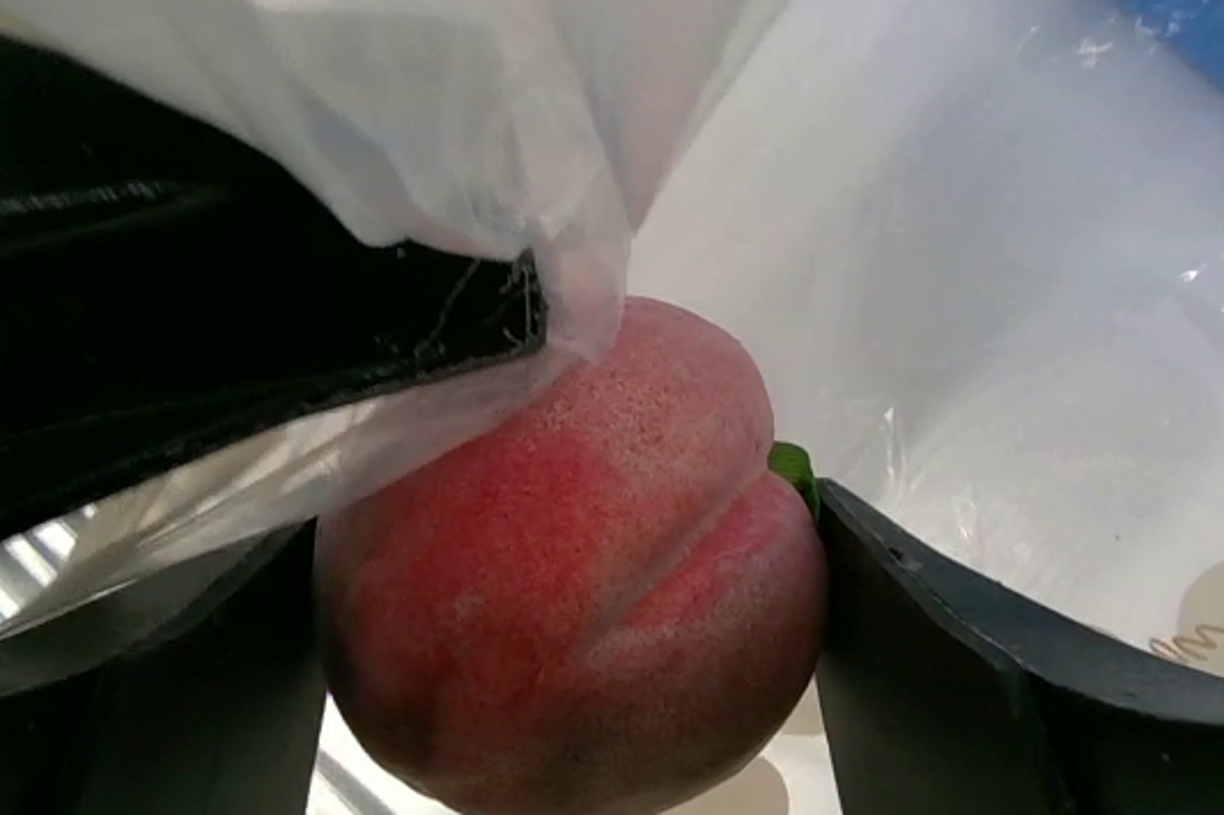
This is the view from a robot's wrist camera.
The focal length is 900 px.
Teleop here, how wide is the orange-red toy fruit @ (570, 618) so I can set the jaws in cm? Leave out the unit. 6.0
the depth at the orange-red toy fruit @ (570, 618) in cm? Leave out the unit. 9.6
